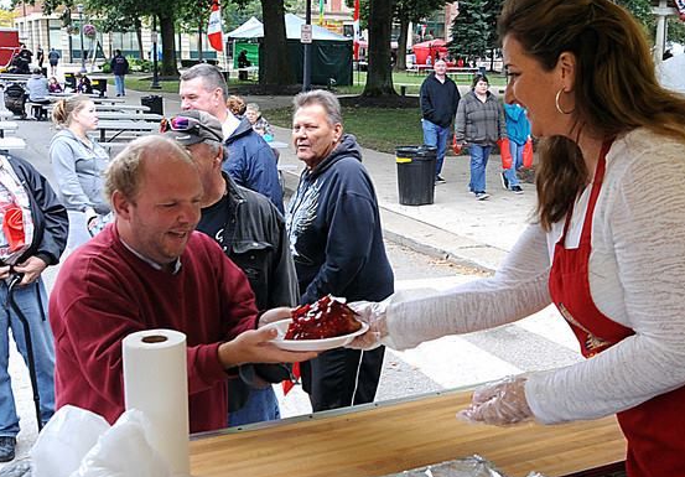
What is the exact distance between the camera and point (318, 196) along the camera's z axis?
12.8 ft

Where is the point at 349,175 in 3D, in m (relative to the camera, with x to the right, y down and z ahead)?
(0.03, -0.28, 3.85)

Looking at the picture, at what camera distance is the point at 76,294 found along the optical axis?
2.10 metres

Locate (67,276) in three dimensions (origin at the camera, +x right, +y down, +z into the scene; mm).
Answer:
(-665, 94, 2149)

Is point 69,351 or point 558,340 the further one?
point 558,340

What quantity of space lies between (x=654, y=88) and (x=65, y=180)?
16.4ft

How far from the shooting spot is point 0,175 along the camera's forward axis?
4.63 metres

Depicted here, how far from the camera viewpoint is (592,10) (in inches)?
63.9

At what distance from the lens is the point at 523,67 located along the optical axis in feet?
5.44

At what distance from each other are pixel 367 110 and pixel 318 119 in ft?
57.0

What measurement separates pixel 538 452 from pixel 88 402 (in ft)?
3.58

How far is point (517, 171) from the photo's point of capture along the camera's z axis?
12.7 metres

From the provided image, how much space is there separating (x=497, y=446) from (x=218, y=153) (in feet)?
6.06

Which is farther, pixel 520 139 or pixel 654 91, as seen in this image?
pixel 520 139

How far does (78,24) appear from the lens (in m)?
42.5

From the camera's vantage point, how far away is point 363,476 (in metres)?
1.82

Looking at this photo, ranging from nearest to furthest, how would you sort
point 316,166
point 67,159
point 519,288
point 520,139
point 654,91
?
1. point 654,91
2. point 519,288
3. point 316,166
4. point 67,159
5. point 520,139

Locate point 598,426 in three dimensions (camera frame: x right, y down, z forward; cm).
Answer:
(65, 47, 214)

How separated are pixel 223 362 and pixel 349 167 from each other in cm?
194

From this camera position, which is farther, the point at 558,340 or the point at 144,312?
the point at 558,340

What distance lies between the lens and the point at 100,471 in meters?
1.36

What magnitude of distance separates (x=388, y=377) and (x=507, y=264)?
11.7 feet

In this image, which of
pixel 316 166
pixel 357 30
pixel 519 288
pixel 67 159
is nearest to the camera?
pixel 519 288
